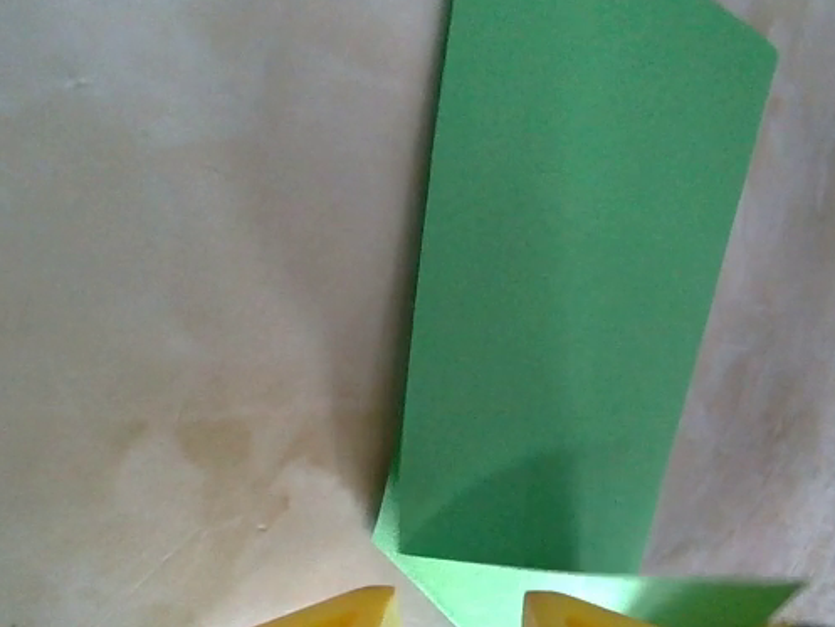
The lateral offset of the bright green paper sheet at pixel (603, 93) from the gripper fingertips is 1 inch to the right.
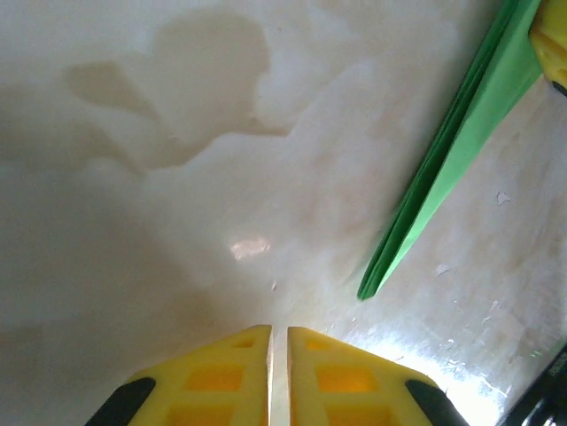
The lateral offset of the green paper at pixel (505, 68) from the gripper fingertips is 3 inches to the right.
